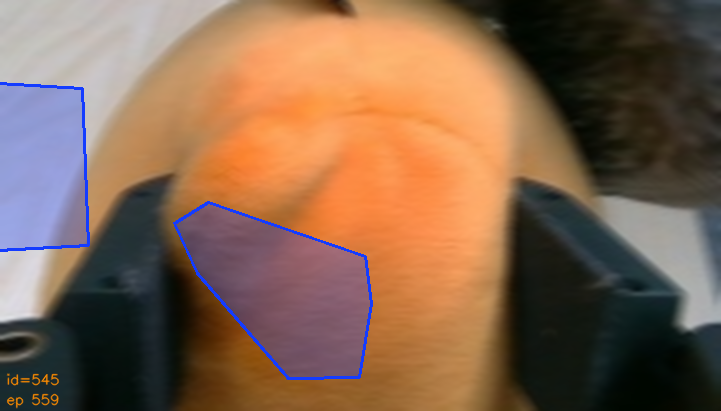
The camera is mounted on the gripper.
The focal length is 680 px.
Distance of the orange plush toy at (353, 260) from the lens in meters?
0.082

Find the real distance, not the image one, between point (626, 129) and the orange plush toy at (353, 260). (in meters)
0.063

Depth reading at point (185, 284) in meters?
0.083

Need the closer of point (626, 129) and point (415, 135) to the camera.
point (415, 135)

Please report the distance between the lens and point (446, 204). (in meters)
0.086

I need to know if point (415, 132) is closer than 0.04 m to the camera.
no

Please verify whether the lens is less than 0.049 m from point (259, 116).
no

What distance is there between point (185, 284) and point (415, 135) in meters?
0.035

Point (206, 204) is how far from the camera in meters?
0.080

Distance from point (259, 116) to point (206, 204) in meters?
0.014

